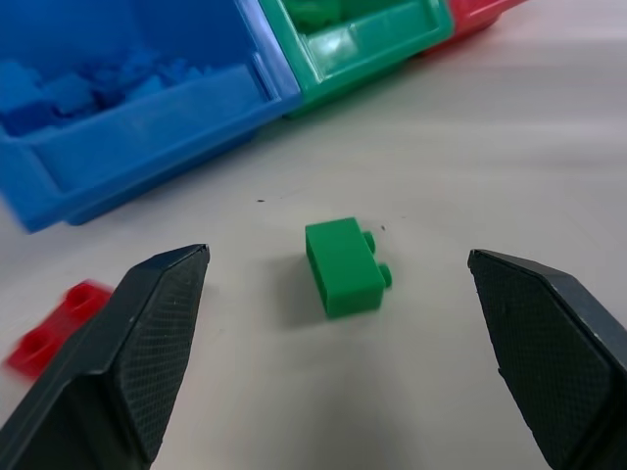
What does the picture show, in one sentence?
A green toy brick lies on a white table between two black gripper fingers, with a red brick to the left and blue, green and red bins behind.

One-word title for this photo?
Bricks

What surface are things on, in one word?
Table

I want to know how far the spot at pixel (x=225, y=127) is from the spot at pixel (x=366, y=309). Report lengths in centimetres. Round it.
9

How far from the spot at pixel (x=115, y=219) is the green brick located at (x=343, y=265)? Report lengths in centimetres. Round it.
11

